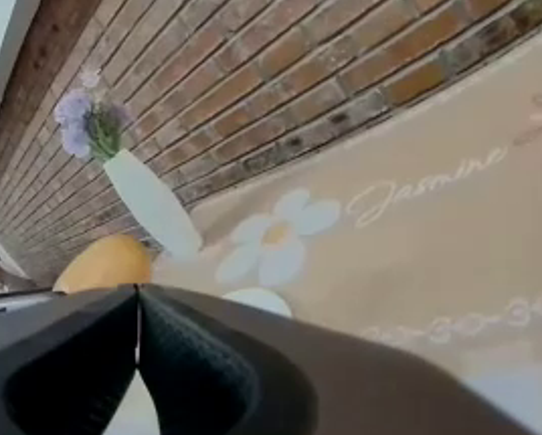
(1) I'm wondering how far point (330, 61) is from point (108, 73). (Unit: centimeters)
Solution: Roughly 56.8 cm
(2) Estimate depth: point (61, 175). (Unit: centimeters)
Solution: Roughly 105.8 cm
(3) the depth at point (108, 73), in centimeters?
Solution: Roughly 67.6 cm
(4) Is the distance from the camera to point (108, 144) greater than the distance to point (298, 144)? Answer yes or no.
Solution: No
